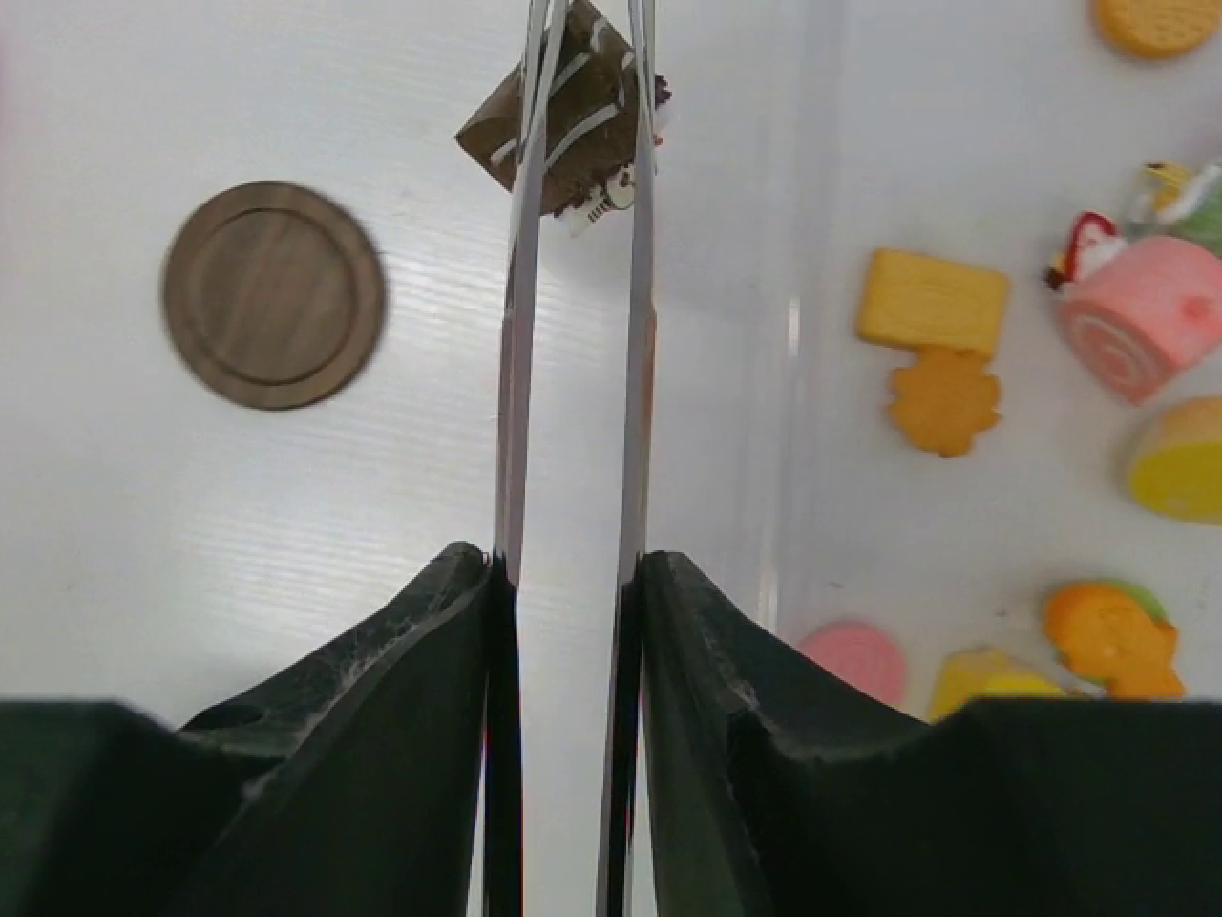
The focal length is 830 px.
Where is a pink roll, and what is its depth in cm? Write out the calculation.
Pixel: (1150, 314)
Opposite edges: (1118, 256), (1194, 364)
Apparent span = √((1194 - 1118)² + (364 - 256)²) = 132 px
Real span ≈ 4.5 cm
Distance = focal length · real span / apparent span = 830 · 4.5 / 132 = 28.3 cm
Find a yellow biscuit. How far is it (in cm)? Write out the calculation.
Pixel: (932, 300)
Opposite edges: (866, 293), (1001, 320)
Apparent span = √((1001 - 866)² + (320 - 293)²) = 138 px
Real span ≈ 5.4 cm
Distance = focal length · real span / apparent span = 830 · 5.4 / 138 = 32.5 cm
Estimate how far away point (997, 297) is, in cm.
31.8
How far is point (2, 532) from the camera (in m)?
0.34
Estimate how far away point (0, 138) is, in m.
0.33
